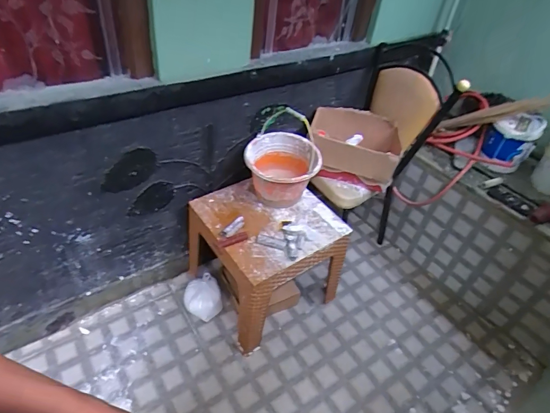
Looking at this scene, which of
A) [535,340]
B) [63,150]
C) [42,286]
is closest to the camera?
[63,150]

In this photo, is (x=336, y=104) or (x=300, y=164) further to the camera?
(x=336, y=104)

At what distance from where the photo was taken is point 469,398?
1.390 metres

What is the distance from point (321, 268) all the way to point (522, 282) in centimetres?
78.8

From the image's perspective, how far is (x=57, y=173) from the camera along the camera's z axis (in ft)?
3.573

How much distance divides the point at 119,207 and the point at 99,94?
1.369 feet

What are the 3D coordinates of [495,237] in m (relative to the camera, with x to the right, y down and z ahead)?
(0.852, 0.120, 1.444)

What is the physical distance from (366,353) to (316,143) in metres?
0.863

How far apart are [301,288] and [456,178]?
31.65 inches

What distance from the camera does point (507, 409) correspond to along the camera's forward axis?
4.468 feet

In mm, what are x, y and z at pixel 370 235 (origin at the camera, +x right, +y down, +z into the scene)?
(514, 155, 2006)

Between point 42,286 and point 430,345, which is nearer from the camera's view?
point 42,286

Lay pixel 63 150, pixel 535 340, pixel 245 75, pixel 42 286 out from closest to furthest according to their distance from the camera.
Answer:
pixel 63 150
pixel 245 75
pixel 42 286
pixel 535 340

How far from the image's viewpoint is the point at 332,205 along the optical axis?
1513 millimetres

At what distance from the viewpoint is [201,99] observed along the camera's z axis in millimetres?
1152

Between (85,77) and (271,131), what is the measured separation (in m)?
0.649

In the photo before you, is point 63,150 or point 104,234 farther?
point 104,234

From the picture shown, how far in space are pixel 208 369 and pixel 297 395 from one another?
1.140 feet

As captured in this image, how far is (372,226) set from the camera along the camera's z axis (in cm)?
200.4

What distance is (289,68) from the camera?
1239mm

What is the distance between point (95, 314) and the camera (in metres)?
1.492

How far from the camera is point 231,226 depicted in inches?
51.24

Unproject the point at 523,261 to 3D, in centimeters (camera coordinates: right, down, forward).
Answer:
(91.8, 20.3, 137.9)
